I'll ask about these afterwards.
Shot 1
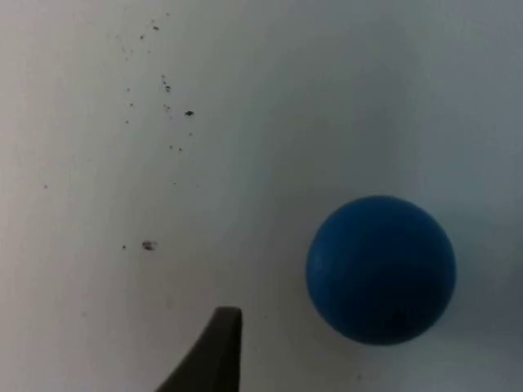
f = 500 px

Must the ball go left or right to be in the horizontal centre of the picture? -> left
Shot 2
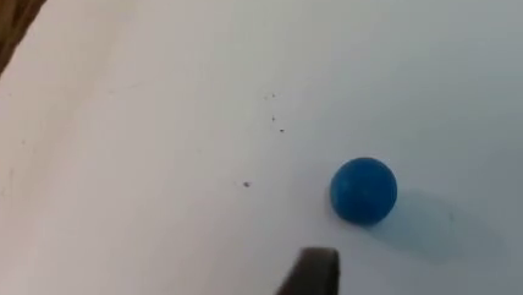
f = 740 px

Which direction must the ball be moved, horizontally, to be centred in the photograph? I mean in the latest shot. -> left
